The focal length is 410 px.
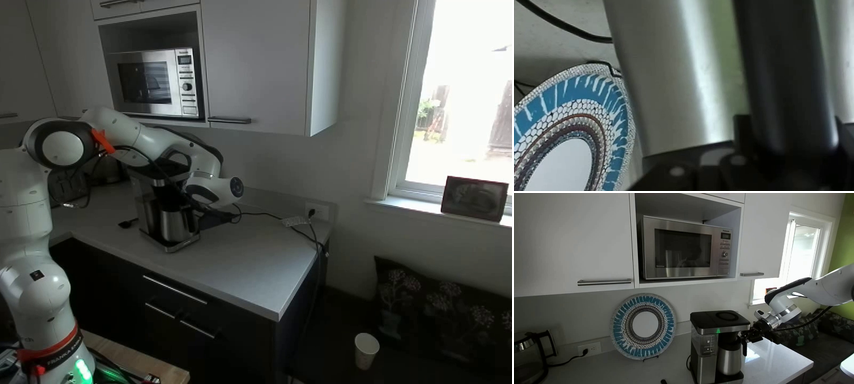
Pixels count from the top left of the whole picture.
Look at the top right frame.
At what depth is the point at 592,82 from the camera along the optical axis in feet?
2.143

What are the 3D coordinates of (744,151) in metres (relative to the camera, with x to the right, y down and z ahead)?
(0.020, 0.018, 0.132)

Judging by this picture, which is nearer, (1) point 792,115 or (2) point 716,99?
(1) point 792,115

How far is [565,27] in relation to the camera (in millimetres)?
381

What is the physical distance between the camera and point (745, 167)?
0.395 ft

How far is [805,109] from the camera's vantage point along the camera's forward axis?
0.133 metres

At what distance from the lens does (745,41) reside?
139mm

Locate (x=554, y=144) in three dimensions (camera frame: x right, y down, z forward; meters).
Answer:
(-0.193, 0.074, 0.629)

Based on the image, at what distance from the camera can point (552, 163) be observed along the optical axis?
2.085 ft

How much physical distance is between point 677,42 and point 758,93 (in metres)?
0.056

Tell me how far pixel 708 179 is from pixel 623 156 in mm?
728

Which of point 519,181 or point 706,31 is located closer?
point 706,31

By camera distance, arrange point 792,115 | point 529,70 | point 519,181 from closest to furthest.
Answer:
point 792,115
point 519,181
point 529,70

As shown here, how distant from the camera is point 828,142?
0.135 metres

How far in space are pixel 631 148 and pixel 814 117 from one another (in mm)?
740

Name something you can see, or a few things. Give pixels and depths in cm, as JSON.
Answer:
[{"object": "round disc", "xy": [553, 190], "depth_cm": 65.9}]

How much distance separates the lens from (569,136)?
2.146ft

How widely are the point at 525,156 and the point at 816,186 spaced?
0.513 m
